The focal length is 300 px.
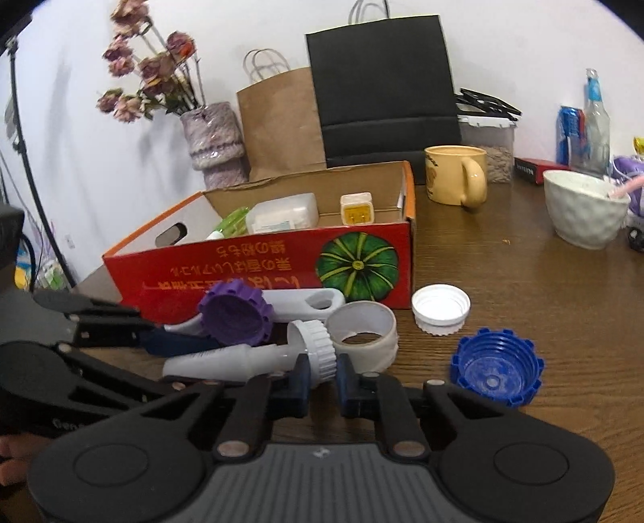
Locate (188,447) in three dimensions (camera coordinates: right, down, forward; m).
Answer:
(-0.029, 0.034, 0.053)

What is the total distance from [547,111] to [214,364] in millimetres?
730

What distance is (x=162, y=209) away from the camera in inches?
35.20

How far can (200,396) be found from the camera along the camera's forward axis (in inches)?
3.13

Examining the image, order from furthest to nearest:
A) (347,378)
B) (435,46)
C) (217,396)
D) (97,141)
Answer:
(97,141) > (435,46) > (347,378) > (217,396)

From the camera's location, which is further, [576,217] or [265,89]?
[265,89]

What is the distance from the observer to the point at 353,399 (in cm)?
9.3

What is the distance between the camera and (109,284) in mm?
400

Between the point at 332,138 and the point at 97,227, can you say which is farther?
the point at 97,227

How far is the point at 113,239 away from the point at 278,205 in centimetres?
112.2

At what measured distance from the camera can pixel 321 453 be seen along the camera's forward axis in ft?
0.181

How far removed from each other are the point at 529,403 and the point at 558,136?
2.044ft

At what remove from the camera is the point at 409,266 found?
0.200m

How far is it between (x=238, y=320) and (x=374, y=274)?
0.102 meters

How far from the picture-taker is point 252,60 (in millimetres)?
542

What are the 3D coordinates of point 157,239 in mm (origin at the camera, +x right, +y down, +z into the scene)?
(-224, -68, 356)

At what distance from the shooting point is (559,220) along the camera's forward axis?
0.834ft

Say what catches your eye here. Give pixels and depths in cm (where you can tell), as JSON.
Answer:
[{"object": "purple cap", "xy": [235, 318], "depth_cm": 20.5}, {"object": "red box", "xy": [257, 265], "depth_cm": 22.8}, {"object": "table", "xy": [543, 281], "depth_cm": 21.4}, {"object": "blue cap", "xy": [497, 372], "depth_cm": 14.7}, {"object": "white cap", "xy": [440, 307], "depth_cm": 19.2}, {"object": "white ring", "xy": [364, 334]}]
